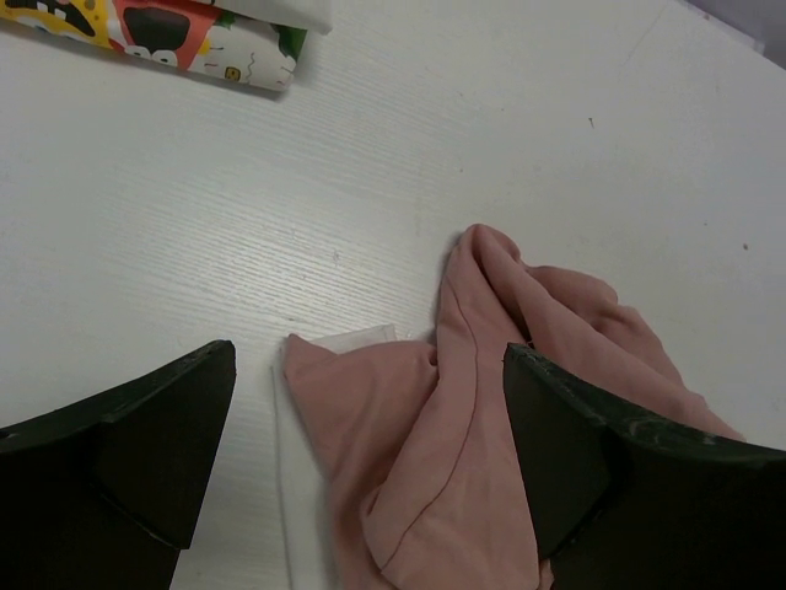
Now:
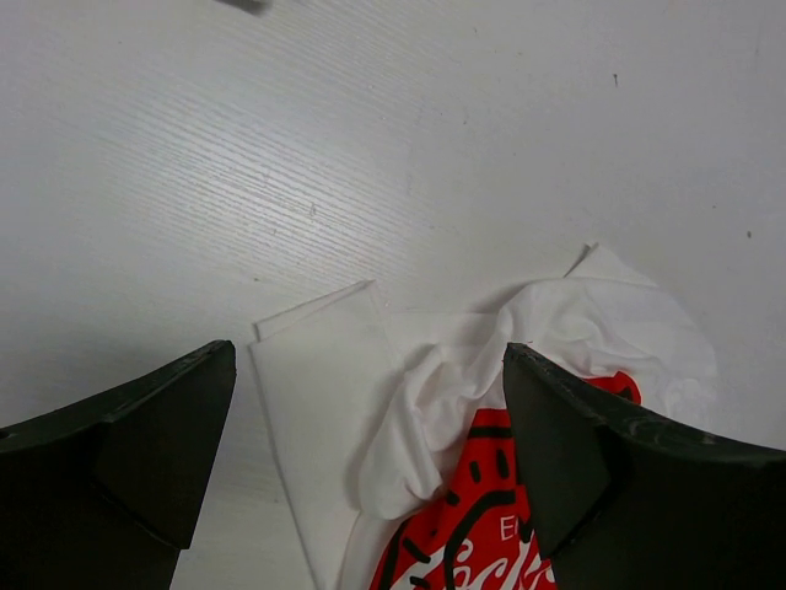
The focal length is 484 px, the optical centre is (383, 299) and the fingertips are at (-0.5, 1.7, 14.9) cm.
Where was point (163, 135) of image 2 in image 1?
[206, 203]
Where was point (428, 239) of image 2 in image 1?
[440, 273]
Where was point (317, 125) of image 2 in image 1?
[334, 184]
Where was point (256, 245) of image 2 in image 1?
[289, 289]
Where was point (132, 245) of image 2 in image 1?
[183, 296]
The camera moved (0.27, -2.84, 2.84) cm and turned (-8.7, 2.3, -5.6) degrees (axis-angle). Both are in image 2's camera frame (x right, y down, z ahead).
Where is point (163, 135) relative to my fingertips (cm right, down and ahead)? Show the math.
Same point in image 1: (206, 203)
Lens distortion: small
Without the rotation = (206, 203) rotated by (8.7, -2.3, 5.6) degrees = (189, 102)
Parallax in y = 102 - 135 = -33 px
Pixels from centre = 102 - 299 = -197 px
Depth = (focal length * move down - pixels from centre * move ahead) / parallax = (484 * (-2.84) - (-197) * 2.84) / (-33) = (-1374.56 - (-559.48)) / (-33) = -815.08 / (-33) = 24.7 cm
Right of the camera = (x - centre x) * depth / focal length = (163 - 383) * 24.7 / 484 = -11.2 cm
Down from the camera = (y - centre y) * depth / focal length = (135 - 299) * 24.7 / 484 = -8.4 cm
From the fingertips = (right, down, depth) - fingertips = (-11.2, -8.4, 24.7) - (-0.5, 1.7, 14.9) = (-10.7, -10.1, 9.8) cm
Between the fingers? no
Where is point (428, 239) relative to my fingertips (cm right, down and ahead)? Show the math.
Same point in image 1: (440, 273)
Lens distortion: small
Without the rotation = (440, 273) rotated by (8.7, -2.3, 5.6) degrees = (427, 203)
Parallax in y = 203 - 239 = -36 px
Pixels from centre = 203 - 299 = -96 px
Depth = (focal length * move down - pixels from centre * move ahead) / parallax = (484 * (-2.84) - (-96) * 2.84) / (-36) = (-1374.56 - (-272.64)) / (-36) = -1101.92 / (-36) = 30.6 cm
Right of the camera = (x - centre x) * depth / focal length = (428 - 383) * 30.6 / 484 = 2.8 cm
Down from the camera = (y - centre y) * depth / focal length = (239 - 299) * 30.6 / 484 = -3.8 cm
From the fingertips = (right, down, depth) - fingertips = (2.8, -3.8, 30.6) - (-0.5, 1.7, 14.9) = (3.3, -5.5, 15.7) cm
Between the fingers? no
